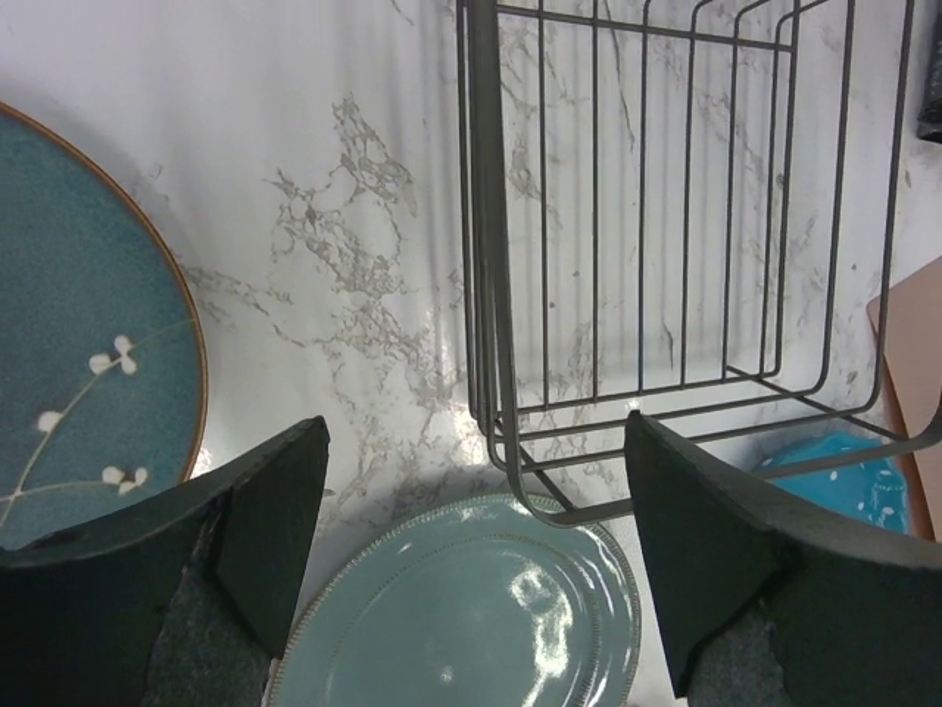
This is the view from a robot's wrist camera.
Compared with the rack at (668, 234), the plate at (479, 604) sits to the left in the photo.
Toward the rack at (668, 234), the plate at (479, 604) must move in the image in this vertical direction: up.
